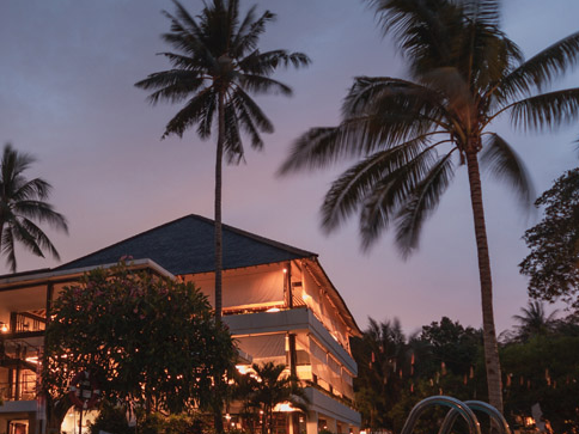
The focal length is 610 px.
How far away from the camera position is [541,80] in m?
16.0

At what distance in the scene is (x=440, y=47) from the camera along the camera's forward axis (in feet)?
52.8

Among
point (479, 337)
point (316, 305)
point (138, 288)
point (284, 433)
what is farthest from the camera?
point (479, 337)

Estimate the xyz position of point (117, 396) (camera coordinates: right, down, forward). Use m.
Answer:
(-4.48, 4.68, 15.30)

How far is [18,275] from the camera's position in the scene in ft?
91.9

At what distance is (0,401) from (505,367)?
119ft

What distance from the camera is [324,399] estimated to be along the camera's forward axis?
31.0m

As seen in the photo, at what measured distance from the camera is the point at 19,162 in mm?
27425

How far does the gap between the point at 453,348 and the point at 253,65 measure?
1825 inches

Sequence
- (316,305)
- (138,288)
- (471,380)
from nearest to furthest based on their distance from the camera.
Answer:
(138,288) < (316,305) < (471,380)

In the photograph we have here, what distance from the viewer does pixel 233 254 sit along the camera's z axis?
109 feet

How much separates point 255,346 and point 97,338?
16875mm

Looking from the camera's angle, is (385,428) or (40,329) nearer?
(40,329)

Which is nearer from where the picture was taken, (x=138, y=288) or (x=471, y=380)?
(x=138, y=288)

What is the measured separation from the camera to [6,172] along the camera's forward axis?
2715 centimetres

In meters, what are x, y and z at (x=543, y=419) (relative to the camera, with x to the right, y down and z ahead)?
(15.77, 12.81, 40.48)

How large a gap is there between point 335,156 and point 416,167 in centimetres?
215

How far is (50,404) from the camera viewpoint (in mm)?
15544

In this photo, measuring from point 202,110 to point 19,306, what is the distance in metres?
15.1

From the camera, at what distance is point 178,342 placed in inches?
614

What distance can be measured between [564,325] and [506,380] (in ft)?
88.7

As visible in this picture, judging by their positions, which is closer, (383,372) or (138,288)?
(138,288)

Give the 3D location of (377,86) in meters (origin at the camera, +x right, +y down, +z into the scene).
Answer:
(2.20, -3.37, 16.65)
